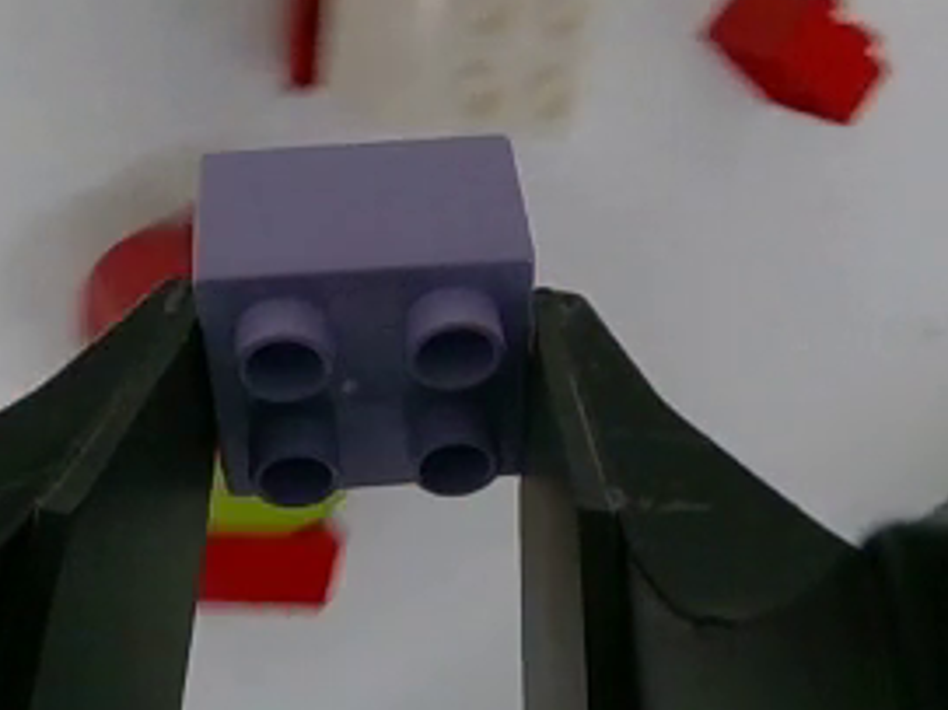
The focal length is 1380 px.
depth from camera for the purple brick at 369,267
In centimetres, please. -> About 12.8 centimetres.
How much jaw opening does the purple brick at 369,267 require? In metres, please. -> About 0.031 metres.
